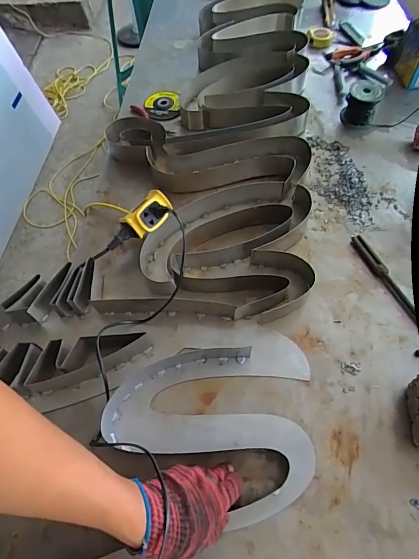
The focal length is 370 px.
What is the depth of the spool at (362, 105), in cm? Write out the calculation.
Opposite edges: (371, 80), (353, 126)
Actual span ≈ 10.6 cm
Apparent span = √((371 - 353)² + (126 - 80)²) = 49 px
Depth = focal length × actual span / apparent span = 370 × 10.6 / 49 = 80.0 cm
